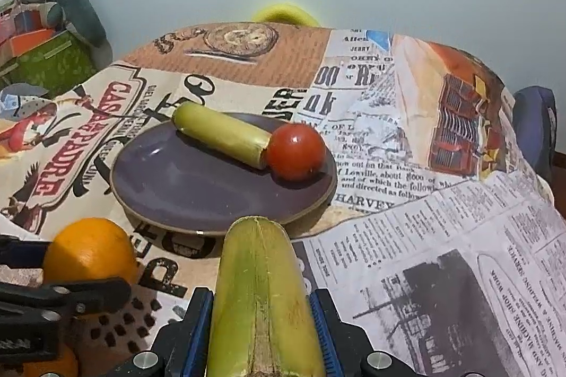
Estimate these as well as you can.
What 3D move in camera directions (left/right, up/down, forward/back) takes the tomato located at (295, 154) to the position of the dark purple plate located at (172, 182)? [centimetres]
left: 10.5 cm, then down: 1.9 cm, then forward: 2.7 cm
Is the tomato located at (295, 154) narrow enough for the robot's fingers, which open to 3.5 cm? (yes/no)
no
Getting the tomato located at (295, 154) to the orange located at (92, 249) means moving it which way on screen, right or left?
left
Would you say the dark purple plate located at (172, 182) is farther from the viewer than the orange located at (92, 249), or closer to the viewer?
farther
Within the camera frame, is the tomato located at (295, 154) situated up or down from the orange located at (92, 249)?
up
